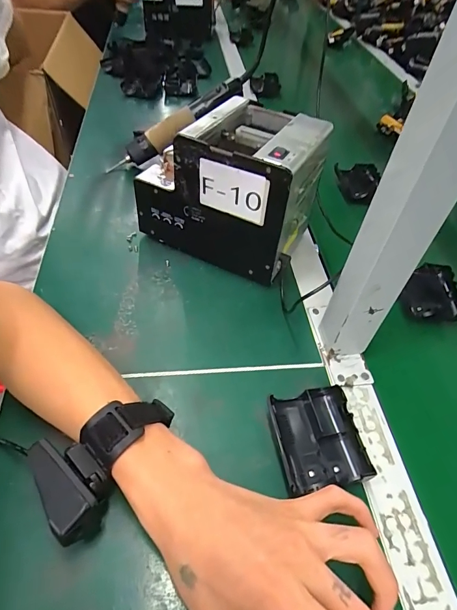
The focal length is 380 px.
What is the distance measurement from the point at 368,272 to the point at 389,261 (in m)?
0.02

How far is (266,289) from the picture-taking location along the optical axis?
44.4 cm

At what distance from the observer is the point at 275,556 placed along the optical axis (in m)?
0.22

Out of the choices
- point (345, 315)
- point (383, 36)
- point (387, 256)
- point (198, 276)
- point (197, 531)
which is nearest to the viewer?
point (197, 531)

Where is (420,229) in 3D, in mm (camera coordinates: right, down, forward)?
(136, -54, 274)

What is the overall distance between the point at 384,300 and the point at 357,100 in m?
1.42

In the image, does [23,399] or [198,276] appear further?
[198,276]

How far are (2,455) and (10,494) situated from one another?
3.0cm

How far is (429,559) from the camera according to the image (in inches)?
11.09

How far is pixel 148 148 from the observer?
1.864ft

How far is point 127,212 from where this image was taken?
503 millimetres

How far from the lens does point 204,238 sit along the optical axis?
1.449ft

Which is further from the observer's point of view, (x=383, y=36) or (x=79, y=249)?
(x=383, y=36)

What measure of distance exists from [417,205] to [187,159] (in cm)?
22.0

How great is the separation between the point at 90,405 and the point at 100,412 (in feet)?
0.07

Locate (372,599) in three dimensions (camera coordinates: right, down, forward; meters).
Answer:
(0.086, 0.176, 0.230)

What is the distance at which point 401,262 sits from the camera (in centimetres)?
29.8

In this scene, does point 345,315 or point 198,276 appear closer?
point 345,315

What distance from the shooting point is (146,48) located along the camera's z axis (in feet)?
2.54

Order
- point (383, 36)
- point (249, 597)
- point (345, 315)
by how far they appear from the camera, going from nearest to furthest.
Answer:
point (249, 597)
point (345, 315)
point (383, 36)

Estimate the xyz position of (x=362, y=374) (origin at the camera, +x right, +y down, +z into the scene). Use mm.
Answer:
(132, 68, 379)

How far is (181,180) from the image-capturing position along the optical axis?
15.85 inches

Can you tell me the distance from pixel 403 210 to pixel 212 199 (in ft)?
0.65
